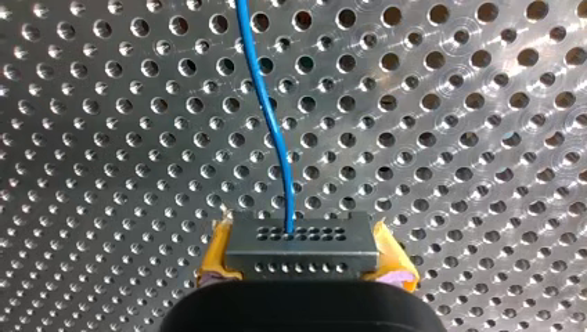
distance camera the dark grey rectangular connector at x=303, y=242
[metres] Return JSON. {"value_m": 0.122}
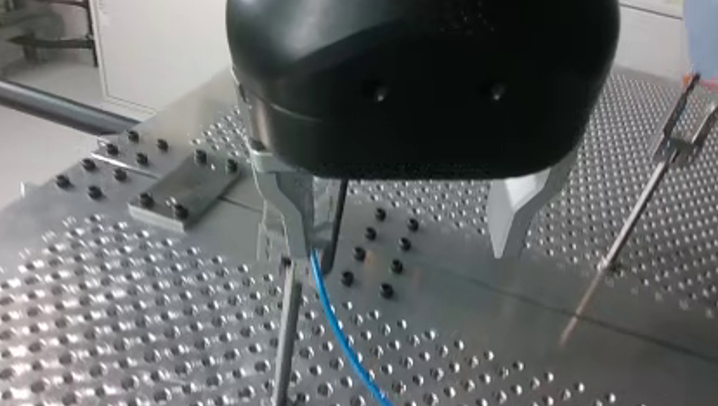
distance camera the spot at pixel x=229, y=129
[metres] Return JSON. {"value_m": 0.541}
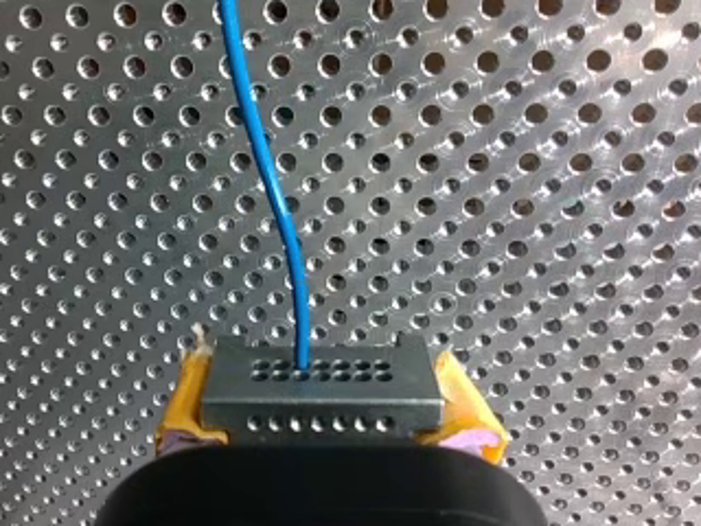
distance camera the spot at pixel x=187, y=27
[metres] Return JSON. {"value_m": 0.259}
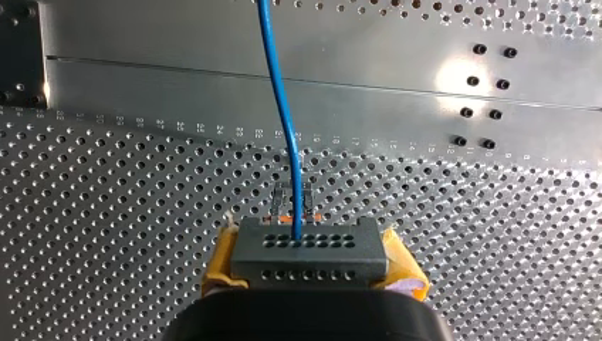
distance camera the spot at pixel x=14, y=64
[metres] Return JSON. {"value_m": 0.409}
